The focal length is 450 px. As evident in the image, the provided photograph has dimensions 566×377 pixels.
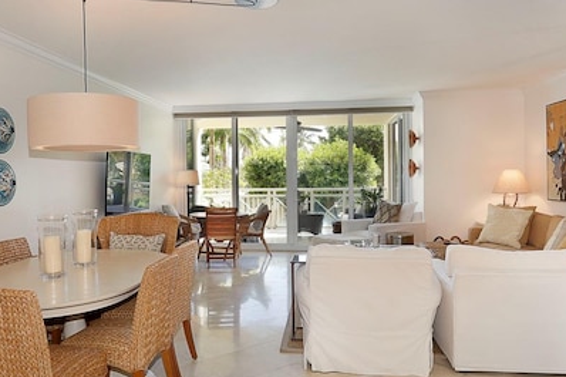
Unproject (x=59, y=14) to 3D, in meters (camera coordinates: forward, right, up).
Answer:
(3.39, -1.73, 1.34)

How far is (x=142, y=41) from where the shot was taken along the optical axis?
13.4ft

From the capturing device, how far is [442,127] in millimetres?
6832

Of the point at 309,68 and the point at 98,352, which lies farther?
the point at 309,68

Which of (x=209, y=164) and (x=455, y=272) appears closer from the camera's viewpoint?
(x=455, y=272)

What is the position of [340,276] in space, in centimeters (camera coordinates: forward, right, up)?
(295, 37, -58)

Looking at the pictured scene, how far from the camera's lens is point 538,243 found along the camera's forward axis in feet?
17.8

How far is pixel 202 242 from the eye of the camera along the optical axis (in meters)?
7.64

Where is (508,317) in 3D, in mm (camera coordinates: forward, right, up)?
(2939, 1444, -832)

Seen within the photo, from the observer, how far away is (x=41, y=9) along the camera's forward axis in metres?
3.26

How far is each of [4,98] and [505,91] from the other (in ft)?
21.0

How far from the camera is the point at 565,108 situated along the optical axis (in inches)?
216

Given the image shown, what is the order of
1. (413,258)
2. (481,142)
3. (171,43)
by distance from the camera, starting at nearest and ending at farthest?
(413,258)
(171,43)
(481,142)

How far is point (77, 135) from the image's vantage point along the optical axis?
2.55 m

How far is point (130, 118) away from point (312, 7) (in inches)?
61.9

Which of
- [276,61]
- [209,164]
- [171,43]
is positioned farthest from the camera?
[209,164]

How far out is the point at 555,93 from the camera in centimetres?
582

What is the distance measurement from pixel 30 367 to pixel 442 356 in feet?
8.96

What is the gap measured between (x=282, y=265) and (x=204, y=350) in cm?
337

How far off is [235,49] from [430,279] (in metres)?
2.83

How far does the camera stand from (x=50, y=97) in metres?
2.58

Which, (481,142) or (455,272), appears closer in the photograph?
(455,272)

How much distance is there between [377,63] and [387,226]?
233cm
